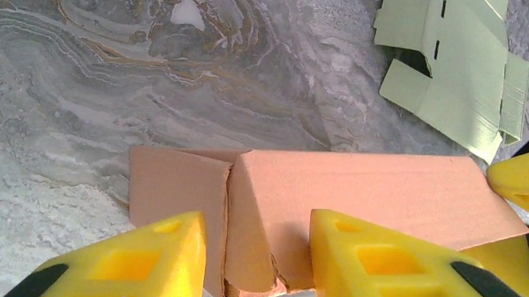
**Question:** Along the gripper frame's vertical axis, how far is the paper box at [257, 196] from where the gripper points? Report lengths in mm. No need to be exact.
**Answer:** Around 7 mm up, I think.

